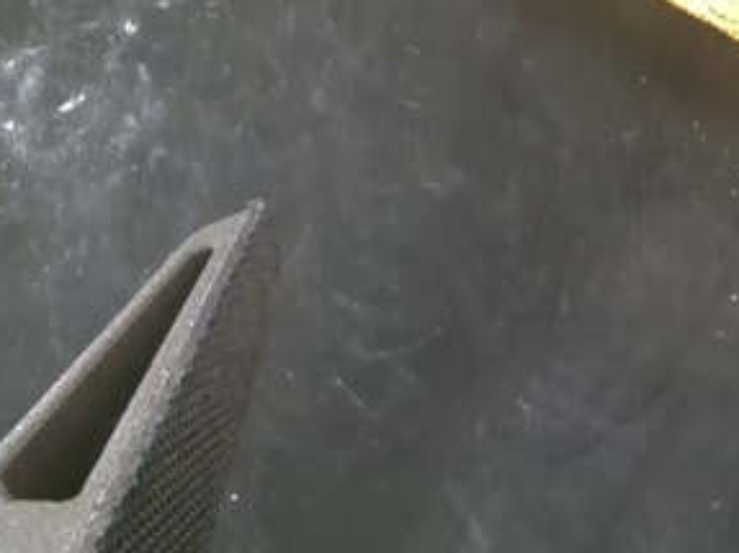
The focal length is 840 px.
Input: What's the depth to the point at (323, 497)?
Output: 29.0cm
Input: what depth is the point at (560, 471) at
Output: 26.6cm
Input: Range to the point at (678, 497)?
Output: 25.3cm
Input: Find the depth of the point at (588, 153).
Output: 27.4cm
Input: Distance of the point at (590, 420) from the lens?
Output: 26.4cm
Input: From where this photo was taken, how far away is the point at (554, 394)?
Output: 26.9cm
